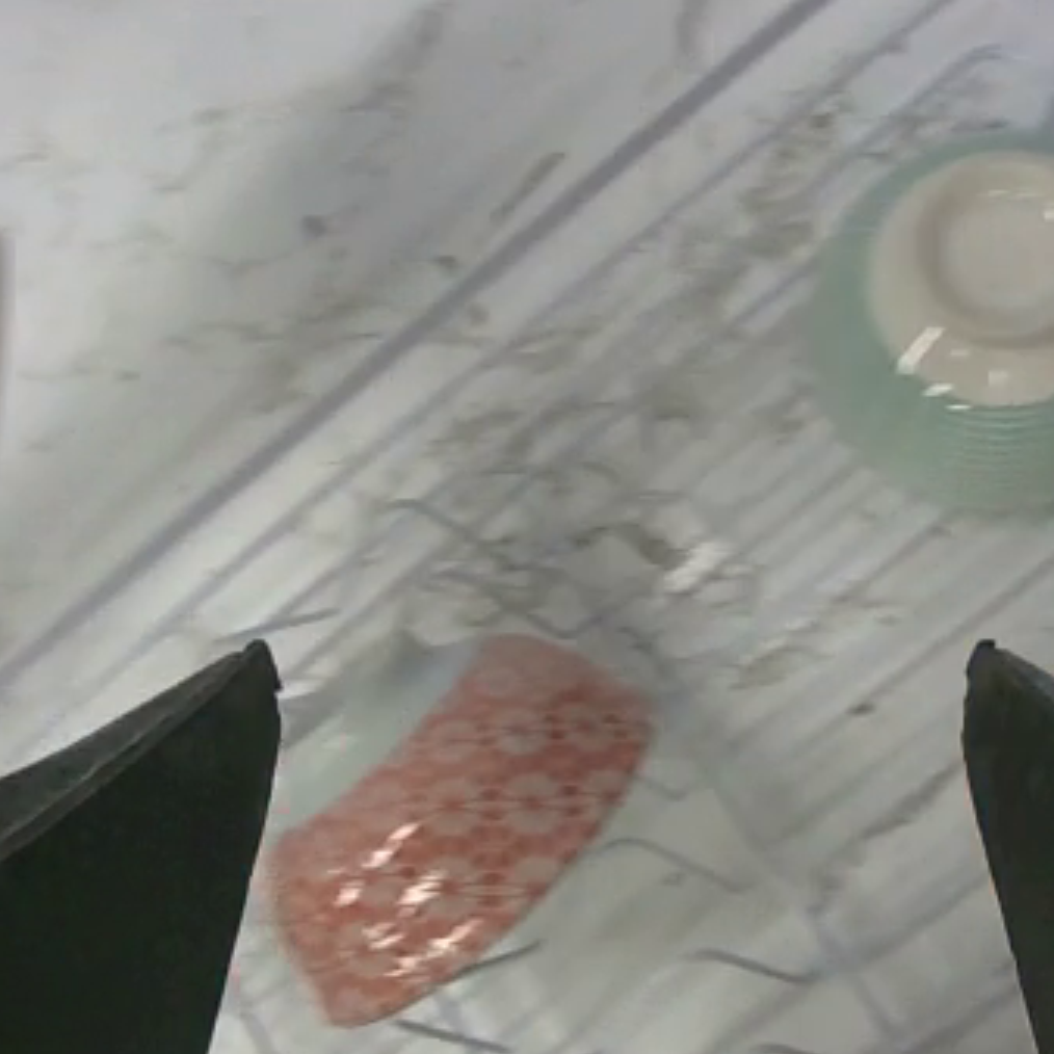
The answer for where the dish rack seen at x=587, y=453 is vertically in the image relative to the orange-and-white patterned bowl seen at x=469, y=765 is up.
Seen from the camera, the offset of the dish rack seen at x=587, y=453 from the green bowl seen at x=983, y=459 is 11.0 cm to the left, 0.6 cm up and 8.4 cm forward.
In the frame, the orange-and-white patterned bowl seen at x=469, y=765 relative to the green bowl seen at x=983, y=459 is on the left.
Pushing the dish rack seen at x=587, y=453 to the orange-and-white patterned bowl seen at x=469, y=765 moves it, in depth from the camera, closer
